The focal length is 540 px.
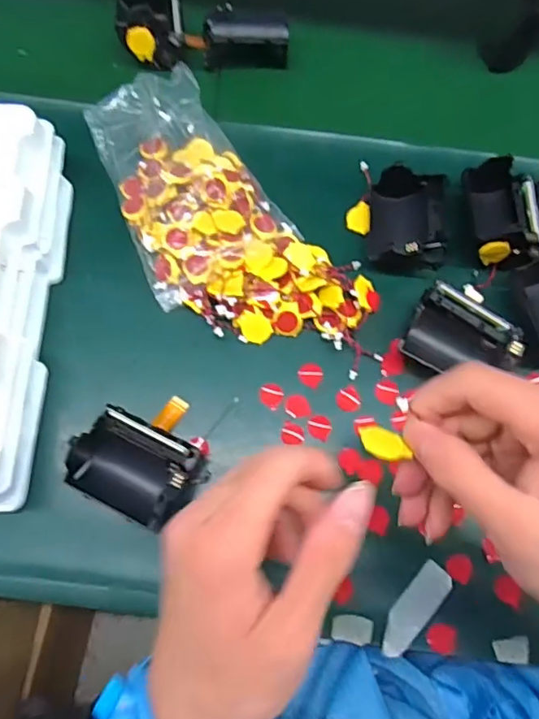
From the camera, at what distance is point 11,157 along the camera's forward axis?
1.124ft

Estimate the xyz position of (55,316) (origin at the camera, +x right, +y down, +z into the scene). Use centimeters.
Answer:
(-15.2, -3.1, 38.5)

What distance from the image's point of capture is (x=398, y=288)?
402 millimetres

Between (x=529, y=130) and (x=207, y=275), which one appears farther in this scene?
(x=529, y=130)

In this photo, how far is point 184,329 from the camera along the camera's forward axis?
390 mm

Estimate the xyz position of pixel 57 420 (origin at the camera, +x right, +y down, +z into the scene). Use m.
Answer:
(-0.143, 0.041, 0.365)

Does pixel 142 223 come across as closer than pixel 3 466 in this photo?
No

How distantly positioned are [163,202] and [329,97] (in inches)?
7.46

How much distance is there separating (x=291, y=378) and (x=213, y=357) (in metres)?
0.057

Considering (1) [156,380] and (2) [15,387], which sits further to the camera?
(1) [156,380]

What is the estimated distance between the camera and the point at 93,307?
0.391 meters

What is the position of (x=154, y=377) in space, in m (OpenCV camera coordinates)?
(-0.082, 0.013, 0.383)

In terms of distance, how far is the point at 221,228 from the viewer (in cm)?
38.6

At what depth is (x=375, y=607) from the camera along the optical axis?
33.6 centimetres

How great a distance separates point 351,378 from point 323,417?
0.113ft

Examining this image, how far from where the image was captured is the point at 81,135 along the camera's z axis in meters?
0.394

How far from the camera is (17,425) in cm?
32.7

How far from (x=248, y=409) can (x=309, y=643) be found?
0.181m

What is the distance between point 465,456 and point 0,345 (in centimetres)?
26.1

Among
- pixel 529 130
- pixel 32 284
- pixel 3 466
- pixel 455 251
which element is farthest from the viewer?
pixel 529 130

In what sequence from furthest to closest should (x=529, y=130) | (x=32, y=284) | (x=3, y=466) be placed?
(x=529, y=130) > (x=32, y=284) > (x=3, y=466)

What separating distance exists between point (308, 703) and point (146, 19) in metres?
0.554

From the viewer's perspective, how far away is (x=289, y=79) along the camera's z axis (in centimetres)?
46.8
